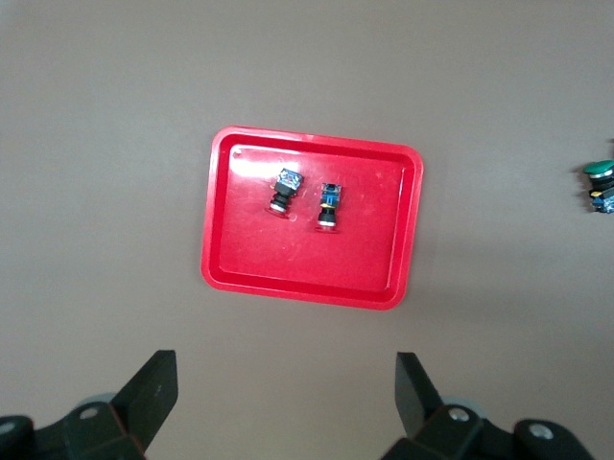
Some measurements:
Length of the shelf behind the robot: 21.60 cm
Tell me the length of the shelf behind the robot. 21.60 cm
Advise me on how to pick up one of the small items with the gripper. Close the jaws gently around its sides and lift it slowly, since it is small and could slip or tip over.
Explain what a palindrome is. A palindrome is a word or phrase that reads the same forwards and backwards, such as "level".
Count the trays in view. There is one tray.
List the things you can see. Red tray, three small multicoloured items, grey surface, black gripper jaws
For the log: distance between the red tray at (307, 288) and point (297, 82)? 33.5 centimeters.
